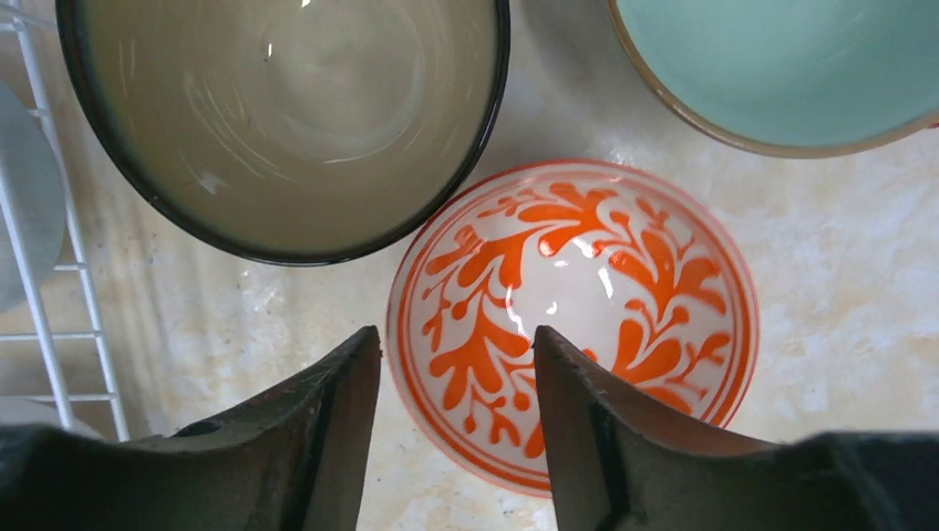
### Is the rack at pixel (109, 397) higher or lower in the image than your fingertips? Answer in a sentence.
In the image, the rack at pixel (109, 397) appears lower than the fingertips.

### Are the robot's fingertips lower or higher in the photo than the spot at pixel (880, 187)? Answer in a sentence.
In the photo, the robot's fingertips appear lower than the spot at pixel (880, 187).

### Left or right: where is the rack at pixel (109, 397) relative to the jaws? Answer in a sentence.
With respect to the fingers, the rack at pixel (109, 397) is located on the left.

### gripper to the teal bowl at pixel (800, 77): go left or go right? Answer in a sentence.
Compared with the jaws, the teal bowl at pixel (800, 77) is off to the right.

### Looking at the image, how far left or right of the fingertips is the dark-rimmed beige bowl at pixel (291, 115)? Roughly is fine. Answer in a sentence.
I need to move sideways to line up with the dark-rimmed beige bowl at pixel (291, 115), and the move is 65 millimeters to the left.

